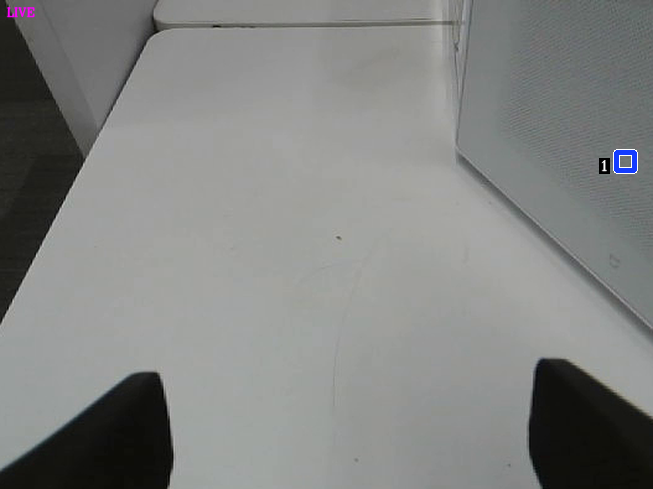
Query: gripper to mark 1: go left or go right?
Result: right
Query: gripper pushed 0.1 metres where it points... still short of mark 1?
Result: yep
